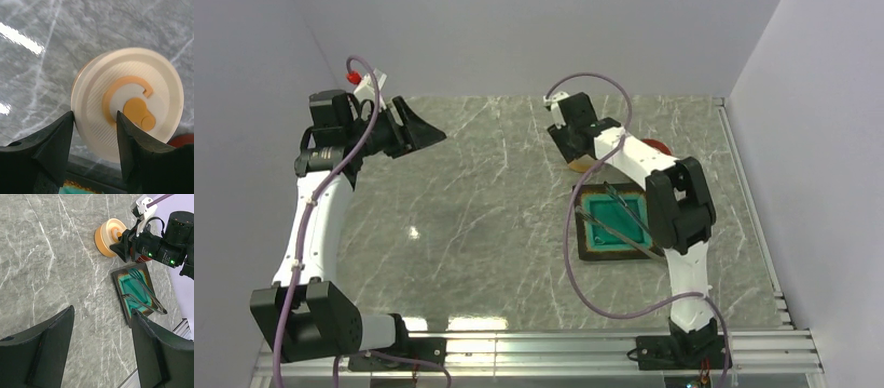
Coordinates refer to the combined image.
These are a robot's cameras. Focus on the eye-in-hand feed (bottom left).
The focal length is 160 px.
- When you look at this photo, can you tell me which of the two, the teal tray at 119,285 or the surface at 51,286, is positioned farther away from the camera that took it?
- It would be the teal tray at 119,285.
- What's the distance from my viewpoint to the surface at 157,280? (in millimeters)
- It's 748mm away.
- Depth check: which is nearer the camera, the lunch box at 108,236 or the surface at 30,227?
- The surface at 30,227 is in front.
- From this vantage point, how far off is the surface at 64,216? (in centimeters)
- Around 47.6cm.
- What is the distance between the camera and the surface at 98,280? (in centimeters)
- Somewhere near 51.8cm.
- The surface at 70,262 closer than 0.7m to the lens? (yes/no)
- yes
